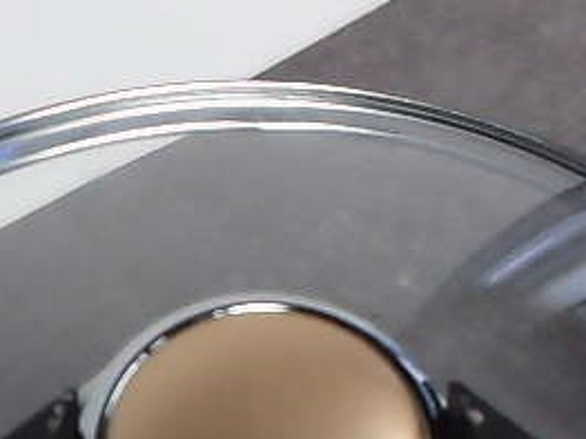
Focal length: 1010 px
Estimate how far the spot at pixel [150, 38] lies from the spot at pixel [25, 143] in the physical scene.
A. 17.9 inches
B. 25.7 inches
B
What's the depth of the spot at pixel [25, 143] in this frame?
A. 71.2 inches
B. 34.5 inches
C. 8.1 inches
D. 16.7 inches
C
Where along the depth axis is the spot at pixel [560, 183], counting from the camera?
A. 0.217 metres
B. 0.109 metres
A
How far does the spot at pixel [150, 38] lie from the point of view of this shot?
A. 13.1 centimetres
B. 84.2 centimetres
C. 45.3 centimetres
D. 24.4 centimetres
B
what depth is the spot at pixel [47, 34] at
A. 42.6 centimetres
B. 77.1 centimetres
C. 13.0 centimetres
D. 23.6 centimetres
B
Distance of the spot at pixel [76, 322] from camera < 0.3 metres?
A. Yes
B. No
B
